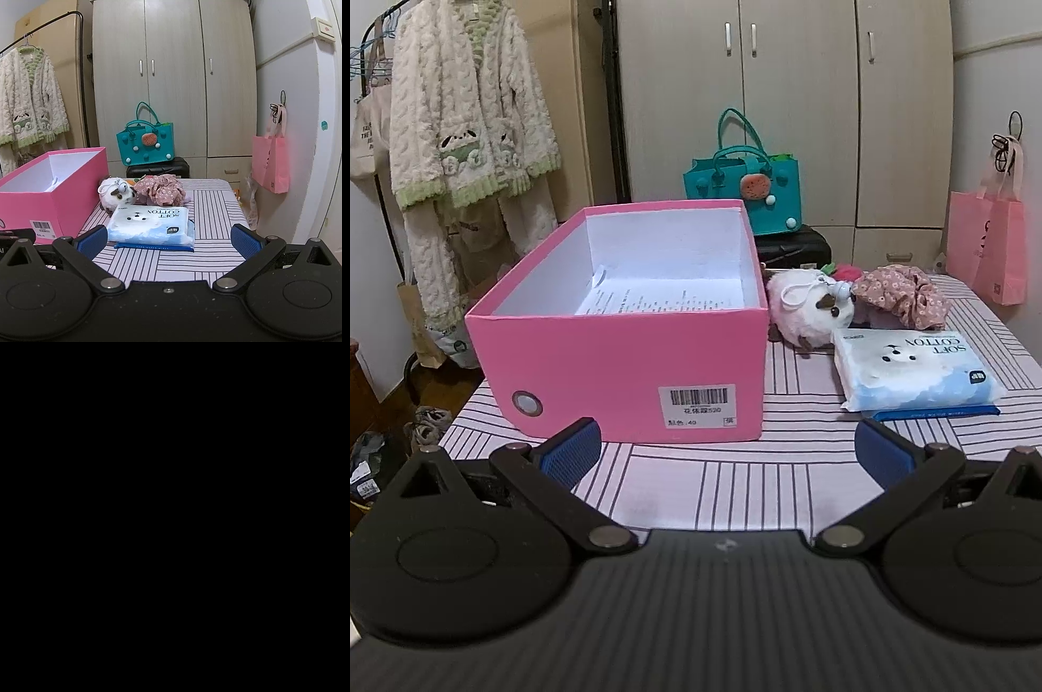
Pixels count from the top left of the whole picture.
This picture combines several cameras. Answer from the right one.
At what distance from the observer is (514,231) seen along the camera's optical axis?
3.802ft

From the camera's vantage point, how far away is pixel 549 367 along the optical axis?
0.833 feet

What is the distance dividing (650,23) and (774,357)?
1.03 m

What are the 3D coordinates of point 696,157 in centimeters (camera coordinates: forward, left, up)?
(104.7, 0.5, 53.5)

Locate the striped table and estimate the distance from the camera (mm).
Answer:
[771,469], 257 mm

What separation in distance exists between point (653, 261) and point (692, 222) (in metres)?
0.07

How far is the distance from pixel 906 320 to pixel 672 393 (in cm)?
23.4

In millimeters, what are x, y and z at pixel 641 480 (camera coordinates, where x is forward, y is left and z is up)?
(256, 37, -90)

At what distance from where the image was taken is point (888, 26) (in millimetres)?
768

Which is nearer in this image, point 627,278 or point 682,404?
point 682,404

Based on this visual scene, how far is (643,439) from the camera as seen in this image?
28.2 cm

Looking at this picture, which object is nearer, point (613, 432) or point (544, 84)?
point (613, 432)

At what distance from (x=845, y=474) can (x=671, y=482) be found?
0.384 feet

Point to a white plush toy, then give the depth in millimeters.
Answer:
(811,310), 352 millimeters

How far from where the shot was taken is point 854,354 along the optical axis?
313 mm

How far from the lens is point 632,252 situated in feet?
1.59

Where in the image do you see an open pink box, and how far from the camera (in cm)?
(632, 363), 24.6 cm

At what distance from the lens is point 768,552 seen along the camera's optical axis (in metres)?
0.06

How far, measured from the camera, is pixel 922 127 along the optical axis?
0.93 m

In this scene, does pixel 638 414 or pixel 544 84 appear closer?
pixel 638 414
